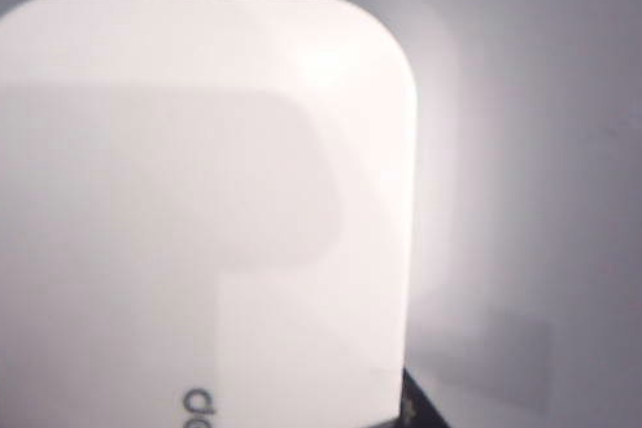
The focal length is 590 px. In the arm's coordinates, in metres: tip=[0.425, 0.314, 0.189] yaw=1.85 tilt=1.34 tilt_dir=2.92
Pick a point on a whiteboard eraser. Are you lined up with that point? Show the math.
Whiteboard eraser: pixel (192, 237)
Where the gripper would land if lowered vertically: (207, 387)
Offset right in the picture ~ -0.018 m
Offset up in the picture ~ 0.019 m
Picture right, in the arm's axes = (cos(yaw), sin(yaw)) = (cos(1.85), sin(1.85)) = (-0.276, 0.961)
Picture up, in the arm's axes = (-sin(yaw), cos(yaw)) = (-0.961, -0.276)
Move = offset right * picture right + offset up * picture up = -0.018 * (-0.276, 0.961) + 0.019 * (-0.961, -0.276) = (-0.013, -0.023) m
Target = tip + move = (0.425, 0.314) + (-0.013, -0.023) = (0.412, 0.291) m
Length of the move = sqrt((-0.013)**2 + (-0.023)**2) = 0.026 m
Lined up (within 0.02 m)? 0.026 >= 0.02, so no
